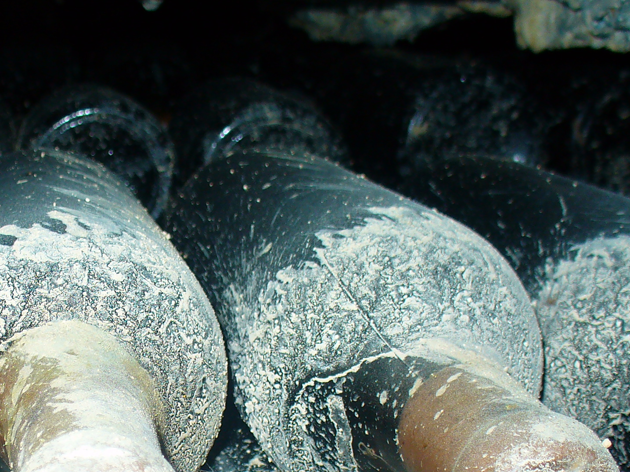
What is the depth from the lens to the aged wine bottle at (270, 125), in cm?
81.8
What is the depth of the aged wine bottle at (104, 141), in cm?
82.9
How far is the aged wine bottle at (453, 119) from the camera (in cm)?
83.7
